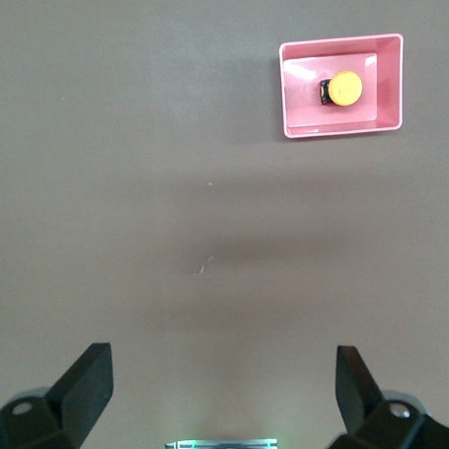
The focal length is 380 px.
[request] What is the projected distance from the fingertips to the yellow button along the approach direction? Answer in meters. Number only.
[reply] 0.298
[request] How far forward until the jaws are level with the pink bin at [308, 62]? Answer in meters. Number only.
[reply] 0.375
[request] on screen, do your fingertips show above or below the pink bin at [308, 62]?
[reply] below
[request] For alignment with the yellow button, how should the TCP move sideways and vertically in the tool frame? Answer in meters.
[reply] right by 0.121, then up by 0.179
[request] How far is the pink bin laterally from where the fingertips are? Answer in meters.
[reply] right by 0.088
